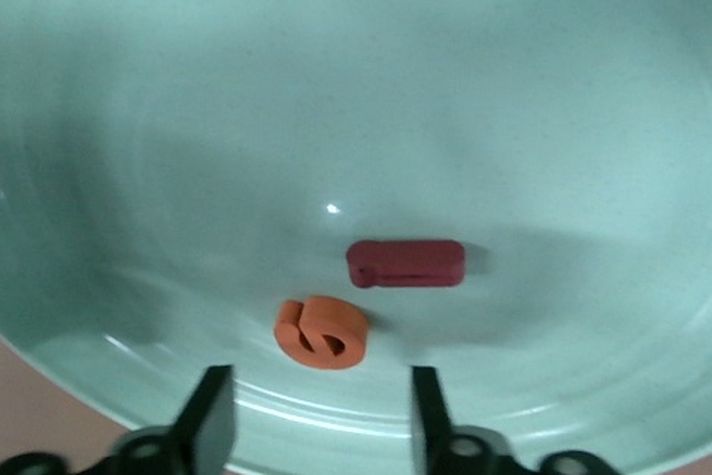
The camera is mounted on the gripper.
> How much should the claw move across and up or down to aim at the green plate at (54, 111)?
Left: 2.0 inches, up: 3.1 inches
